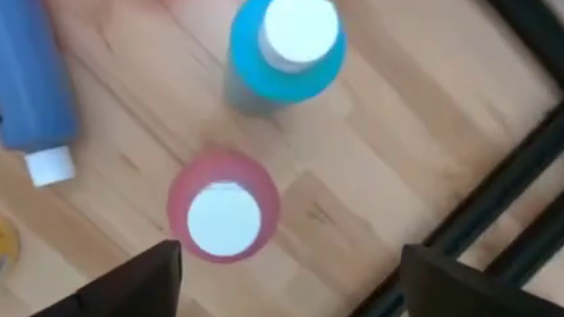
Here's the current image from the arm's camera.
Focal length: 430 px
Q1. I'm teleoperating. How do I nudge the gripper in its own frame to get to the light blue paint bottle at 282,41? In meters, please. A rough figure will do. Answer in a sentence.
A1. That's 0.00 meters to the left, 0.05 meters up and 0.06 meters forward.

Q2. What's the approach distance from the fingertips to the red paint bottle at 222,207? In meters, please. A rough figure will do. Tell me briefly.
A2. 0.05 meters from the fingertips.

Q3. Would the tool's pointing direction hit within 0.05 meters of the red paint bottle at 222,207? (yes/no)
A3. Yes

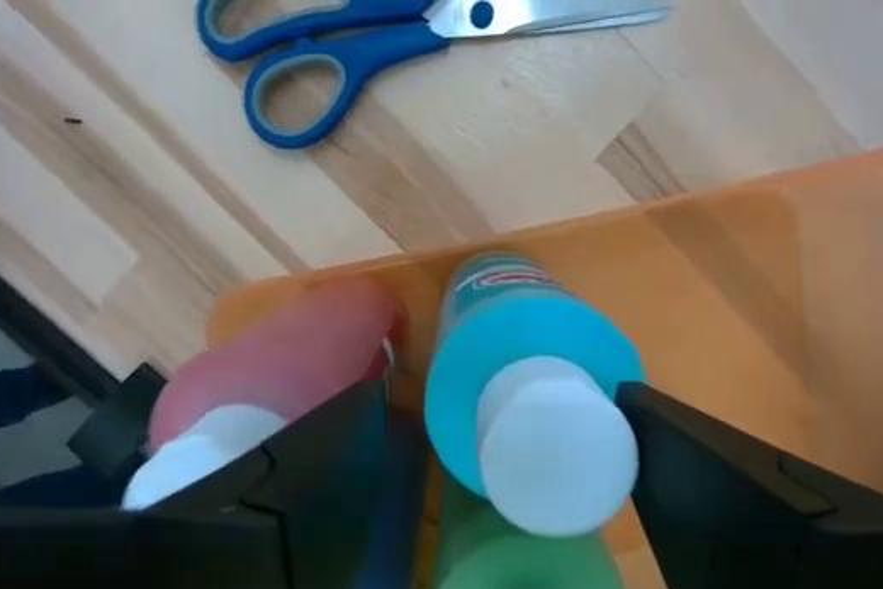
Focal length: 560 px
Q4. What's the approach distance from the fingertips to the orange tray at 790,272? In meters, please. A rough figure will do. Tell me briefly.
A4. 0.15 meters from the fingertips.

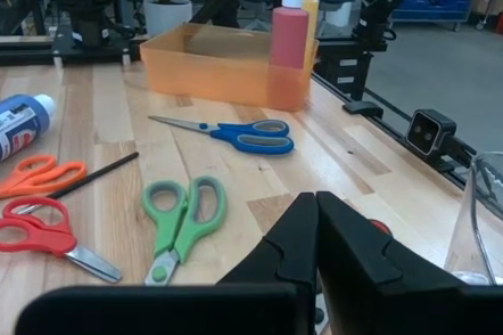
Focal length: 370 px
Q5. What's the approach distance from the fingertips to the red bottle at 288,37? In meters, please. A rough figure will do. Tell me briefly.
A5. 0.41 meters from the fingertips.

